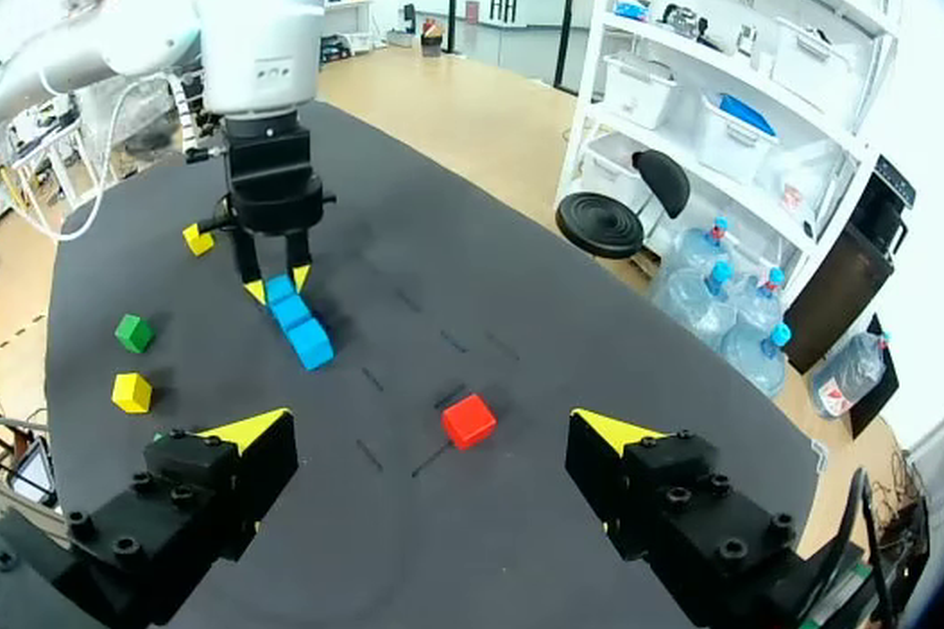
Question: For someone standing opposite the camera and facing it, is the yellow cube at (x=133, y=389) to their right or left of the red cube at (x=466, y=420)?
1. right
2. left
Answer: 1. right

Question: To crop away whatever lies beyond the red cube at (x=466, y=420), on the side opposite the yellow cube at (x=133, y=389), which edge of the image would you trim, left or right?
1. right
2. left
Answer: 1. right

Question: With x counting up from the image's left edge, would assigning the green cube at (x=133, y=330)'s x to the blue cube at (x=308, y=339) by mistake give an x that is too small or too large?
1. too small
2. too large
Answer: 1. too small

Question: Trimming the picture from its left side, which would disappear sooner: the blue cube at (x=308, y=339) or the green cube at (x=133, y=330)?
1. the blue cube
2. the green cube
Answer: 2. the green cube

